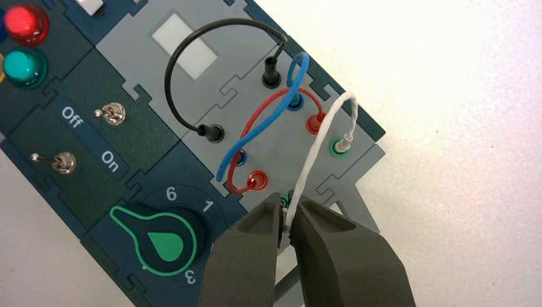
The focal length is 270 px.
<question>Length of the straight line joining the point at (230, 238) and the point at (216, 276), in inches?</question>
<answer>0.6 inches</answer>
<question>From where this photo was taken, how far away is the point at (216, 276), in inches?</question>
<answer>2.7 inches</answer>
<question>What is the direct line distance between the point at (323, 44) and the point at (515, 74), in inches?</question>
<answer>7.5 inches</answer>
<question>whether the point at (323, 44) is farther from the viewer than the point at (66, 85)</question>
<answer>yes</answer>
